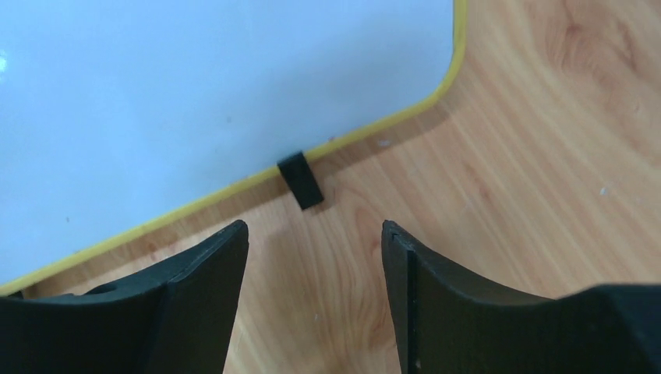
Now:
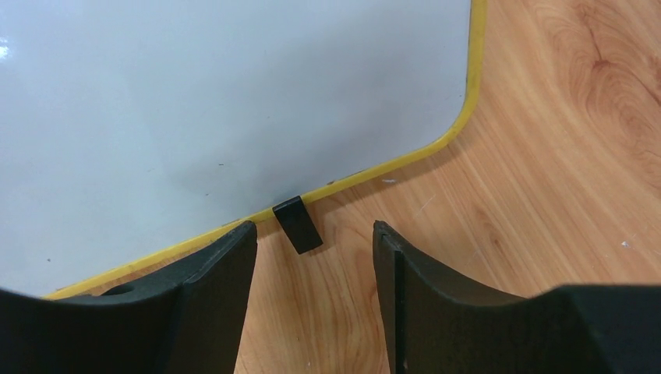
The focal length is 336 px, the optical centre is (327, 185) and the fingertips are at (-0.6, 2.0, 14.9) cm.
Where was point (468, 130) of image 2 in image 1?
[454, 94]
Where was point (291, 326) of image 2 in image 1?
[297, 281]
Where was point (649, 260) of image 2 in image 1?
[627, 206]
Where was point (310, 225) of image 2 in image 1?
[312, 181]
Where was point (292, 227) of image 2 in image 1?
[295, 183]
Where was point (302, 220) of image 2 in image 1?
[304, 177]
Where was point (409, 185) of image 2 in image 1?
[403, 147]
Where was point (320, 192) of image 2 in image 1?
[321, 149]
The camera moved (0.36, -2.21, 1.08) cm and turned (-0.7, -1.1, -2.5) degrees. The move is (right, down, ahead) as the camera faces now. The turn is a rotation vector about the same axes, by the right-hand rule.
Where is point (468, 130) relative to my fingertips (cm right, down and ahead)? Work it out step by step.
Match in image 1: (454, 94)
Lens distortion: small
With the camera's turn undone = (454, 94) rotated by (0.7, 1.1, 2.5) degrees = (466, 95)
Shift in y = 95 − 130 = -35 px
Pixels from centre = 95 − 185 = -90 px
Depth = (focal length × move down − pixels from centre × move ahead) / shift = (336 × (-2.21) − (-90) × 1.08) / (-35) = (-742.56 − (-97.2)) / (-35) = -645.36 / (-35) = 18.4 cm
Right of the camera = (x − centre x) × depth / focal length = (468 − 327) × 18.4 / 336 = 7.7 cm
Down from the camera = (y − centre y) × depth / focal length = (130 − 185) × 18.4 / 336 = -3.0 cm
From the fingertips = (right, down, depth) − fingertips = (7.7, -3.0, 18.4) − (-0.6, 2.0, 14.9) = (8.3, -5.0, 3.5) cm
Between the fingers? no
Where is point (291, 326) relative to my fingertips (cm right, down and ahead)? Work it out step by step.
Match in image 1: (297, 281)
Lens distortion: small
With the camera's turn undone = (297, 281) rotated by (0.7, 1.1, 2.5) degrees = (300, 275)
Shift in y = 275 − 326 = -51 px
Pixels from centre = 275 − 185 = 90 px
Depth = (focal length × move down − pixels from centre × move ahead) / shift = (336 × (-2.21) − 90 × 1.08) / (-51) = (-742.56 − 97.2) / (-51) = -839.76 / (-51) = 16.5 cm
Right of the camera = (x − centre x) × depth / focal length = (291 − 327) × 16.5 / 336 = -1.8 cm
Down from the camera = (y − centre y) × depth / focal length = (326 − 185) × 16.5 / 336 = 6.9 cm
From the fingertips = (right, down, depth) − fingertips = (-1.8, 6.9, 16.5) − (-0.6, 2.0, 14.9) = (-1.2, 4.9, 1.6) cm
Between the fingers? no
